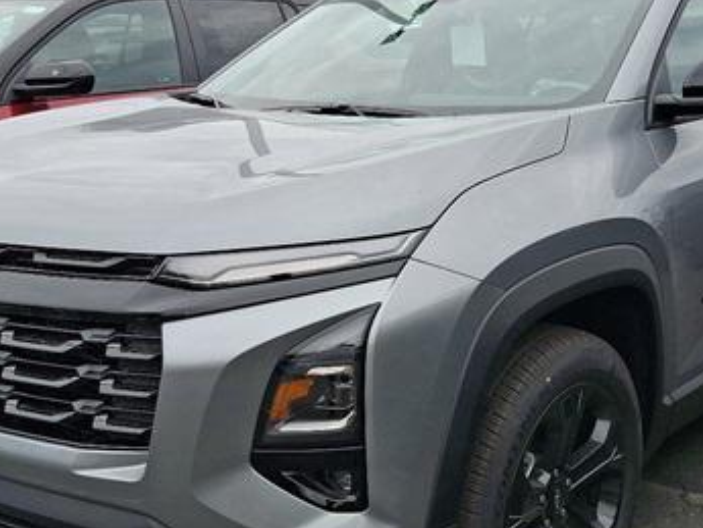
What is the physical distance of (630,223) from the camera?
107 inches

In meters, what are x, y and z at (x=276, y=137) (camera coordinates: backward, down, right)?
(-2.76, -0.32, -0.19)

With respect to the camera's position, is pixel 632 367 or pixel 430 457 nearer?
pixel 430 457

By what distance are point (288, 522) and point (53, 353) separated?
0.58 meters

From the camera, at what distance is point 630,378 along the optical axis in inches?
112

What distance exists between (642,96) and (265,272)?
53.7 inches

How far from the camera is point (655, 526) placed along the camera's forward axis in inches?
131

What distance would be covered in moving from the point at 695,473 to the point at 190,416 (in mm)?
2327

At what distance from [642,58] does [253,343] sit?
1575 mm

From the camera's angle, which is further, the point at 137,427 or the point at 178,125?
the point at 178,125

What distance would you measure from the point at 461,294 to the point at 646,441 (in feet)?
3.68

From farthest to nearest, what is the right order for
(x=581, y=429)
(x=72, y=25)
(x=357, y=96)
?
(x=72, y=25), (x=357, y=96), (x=581, y=429)

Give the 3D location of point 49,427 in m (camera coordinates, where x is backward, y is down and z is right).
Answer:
(-2.22, 0.33, -0.62)

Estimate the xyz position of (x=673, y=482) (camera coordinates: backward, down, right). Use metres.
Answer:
(-3.66, 0.77, 1.13)

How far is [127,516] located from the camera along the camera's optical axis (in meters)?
2.09

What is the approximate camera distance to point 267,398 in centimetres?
206

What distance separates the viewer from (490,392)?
2.33m

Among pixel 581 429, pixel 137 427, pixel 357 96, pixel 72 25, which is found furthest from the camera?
pixel 72 25

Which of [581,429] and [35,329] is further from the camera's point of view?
[581,429]

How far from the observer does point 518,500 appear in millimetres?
2470

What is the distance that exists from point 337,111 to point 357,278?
111 cm

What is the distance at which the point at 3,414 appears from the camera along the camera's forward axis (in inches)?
90.5

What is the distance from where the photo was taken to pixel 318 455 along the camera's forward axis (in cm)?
209
